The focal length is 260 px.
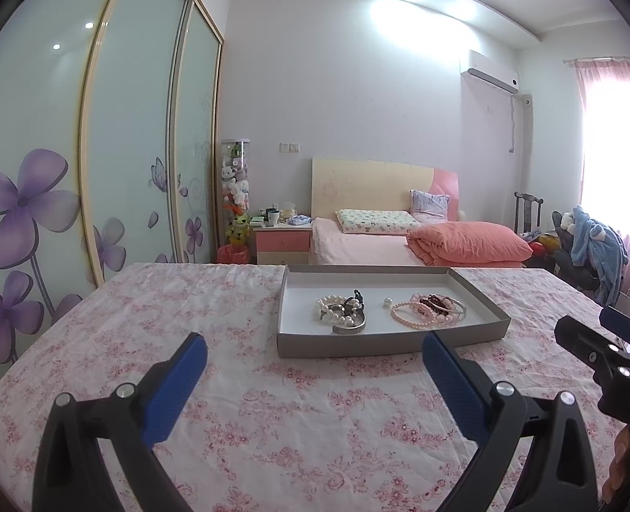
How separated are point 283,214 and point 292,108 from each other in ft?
3.229

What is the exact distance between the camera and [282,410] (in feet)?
0.692

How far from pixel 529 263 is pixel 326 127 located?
7.530ft

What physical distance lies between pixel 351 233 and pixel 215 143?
57.25 inches

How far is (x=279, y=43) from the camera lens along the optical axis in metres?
1.836

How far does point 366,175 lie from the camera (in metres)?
2.256

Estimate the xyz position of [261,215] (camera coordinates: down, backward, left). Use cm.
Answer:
(-36.5, -233.2, 48.3)

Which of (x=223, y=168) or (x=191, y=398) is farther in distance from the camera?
(x=223, y=168)

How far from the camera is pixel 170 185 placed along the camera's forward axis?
1.382 meters

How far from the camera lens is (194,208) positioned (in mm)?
1780

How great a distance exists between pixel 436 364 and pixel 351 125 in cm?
243.3

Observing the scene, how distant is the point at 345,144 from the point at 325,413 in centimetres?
233.8

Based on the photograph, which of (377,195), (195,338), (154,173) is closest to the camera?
(195,338)

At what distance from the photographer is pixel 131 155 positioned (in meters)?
0.946

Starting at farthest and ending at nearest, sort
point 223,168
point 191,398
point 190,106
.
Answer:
point 223,168 → point 190,106 → point 191,398

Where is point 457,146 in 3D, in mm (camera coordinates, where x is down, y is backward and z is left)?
(-1151, -2269, -1479)

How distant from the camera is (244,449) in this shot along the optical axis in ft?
0.544

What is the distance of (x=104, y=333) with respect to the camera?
0.904 feet

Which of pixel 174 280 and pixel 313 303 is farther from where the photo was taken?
pixel 174 280

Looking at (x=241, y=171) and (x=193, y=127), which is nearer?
(x=193, y=127)

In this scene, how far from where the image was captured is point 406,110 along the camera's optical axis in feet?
7.004

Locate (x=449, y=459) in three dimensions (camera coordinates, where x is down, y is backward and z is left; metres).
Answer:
(0.171, -0.147, -0.114)

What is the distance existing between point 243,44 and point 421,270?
258.3 centimetres
